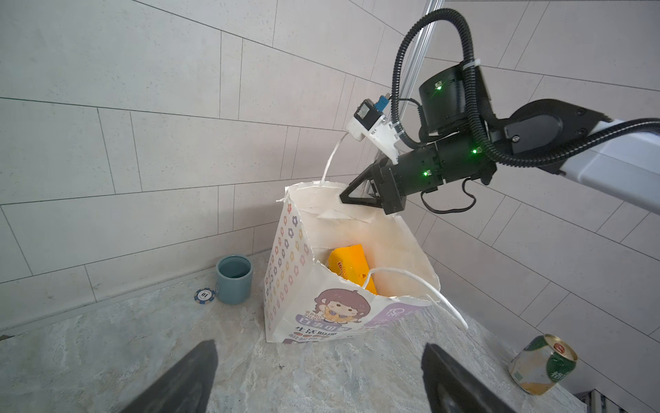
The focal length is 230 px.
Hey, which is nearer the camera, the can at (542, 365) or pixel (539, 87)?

the can at (542, 365)

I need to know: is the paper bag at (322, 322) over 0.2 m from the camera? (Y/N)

Y

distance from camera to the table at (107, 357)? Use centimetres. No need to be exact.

It's about 37 cm away.

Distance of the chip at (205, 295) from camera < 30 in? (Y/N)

Y

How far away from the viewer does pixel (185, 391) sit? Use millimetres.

About 70 mm from the camera.

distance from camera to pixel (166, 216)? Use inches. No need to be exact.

The depth is 19 in.

